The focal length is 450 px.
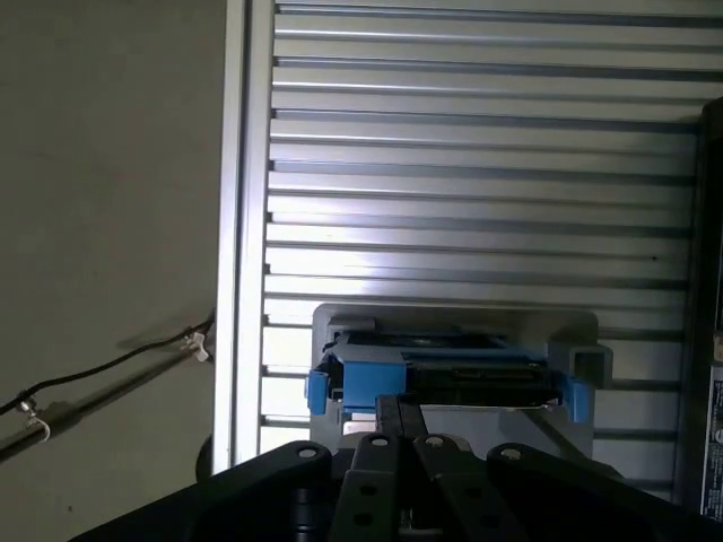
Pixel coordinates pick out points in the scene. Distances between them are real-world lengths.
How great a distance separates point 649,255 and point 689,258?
31mm

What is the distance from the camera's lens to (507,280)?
347mm

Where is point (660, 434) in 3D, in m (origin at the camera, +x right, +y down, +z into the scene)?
(0.233, 0.123, 0.345)

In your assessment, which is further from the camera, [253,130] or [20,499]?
[20,499]

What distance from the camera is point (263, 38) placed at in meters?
0.351

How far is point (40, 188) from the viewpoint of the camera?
118.6 cm

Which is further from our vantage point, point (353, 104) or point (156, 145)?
point (156, 145)

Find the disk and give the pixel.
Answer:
(452,378)

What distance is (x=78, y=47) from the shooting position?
1.174m

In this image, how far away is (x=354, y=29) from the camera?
1.144 feet

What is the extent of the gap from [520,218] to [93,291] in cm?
116.4

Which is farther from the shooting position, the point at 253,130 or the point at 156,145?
the point at 156,145

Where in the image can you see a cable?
(102,368)

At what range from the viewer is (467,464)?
4.24 inches

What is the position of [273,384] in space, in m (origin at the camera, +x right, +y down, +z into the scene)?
(-0.069, 0.085, 0.352)

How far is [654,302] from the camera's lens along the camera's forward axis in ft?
1.129

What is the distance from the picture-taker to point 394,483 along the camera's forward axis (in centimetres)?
9.5

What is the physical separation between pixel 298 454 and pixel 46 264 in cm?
135.0

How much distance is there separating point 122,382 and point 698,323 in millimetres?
1225
